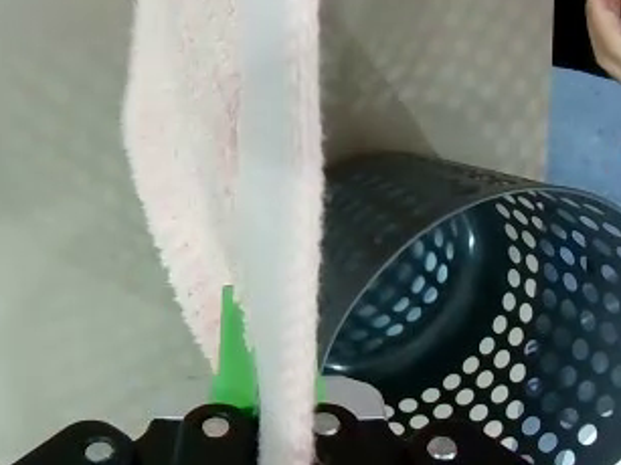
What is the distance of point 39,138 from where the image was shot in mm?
464

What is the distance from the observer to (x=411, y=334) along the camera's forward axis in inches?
24.28

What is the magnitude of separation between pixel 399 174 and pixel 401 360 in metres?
0.208

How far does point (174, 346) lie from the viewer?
54.7 cm

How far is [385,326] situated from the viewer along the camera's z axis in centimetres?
61.1

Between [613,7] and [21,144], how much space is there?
39.0cm

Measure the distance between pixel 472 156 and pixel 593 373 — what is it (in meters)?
0.192

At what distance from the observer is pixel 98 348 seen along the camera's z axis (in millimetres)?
529

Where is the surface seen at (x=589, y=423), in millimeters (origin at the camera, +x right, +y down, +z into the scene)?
(210, 146, 512)

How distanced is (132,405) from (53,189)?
18.6 cm

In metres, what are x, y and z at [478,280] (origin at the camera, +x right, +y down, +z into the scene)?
(0.140, 0.041, 0.601)

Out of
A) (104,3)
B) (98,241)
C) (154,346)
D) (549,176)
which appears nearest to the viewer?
(104,3)

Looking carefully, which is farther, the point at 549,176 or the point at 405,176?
the point at 549,176

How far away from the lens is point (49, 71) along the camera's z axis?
45.1 cm

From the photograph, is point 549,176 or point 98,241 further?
point 549,176

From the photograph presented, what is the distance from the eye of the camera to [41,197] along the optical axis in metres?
0.478

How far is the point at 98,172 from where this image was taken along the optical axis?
0.484m

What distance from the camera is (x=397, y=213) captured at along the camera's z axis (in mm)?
405

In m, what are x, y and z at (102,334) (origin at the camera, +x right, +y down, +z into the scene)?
(-0.153, 0.078, 0.526)

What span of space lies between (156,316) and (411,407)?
223 mm

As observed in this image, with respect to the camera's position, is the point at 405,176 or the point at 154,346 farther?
the point at 154,346

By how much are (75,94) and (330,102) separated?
17.9 centimetres

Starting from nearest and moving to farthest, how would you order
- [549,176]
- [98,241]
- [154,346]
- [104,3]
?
[104,3]
[98,241]
[154,346]
[549,176]
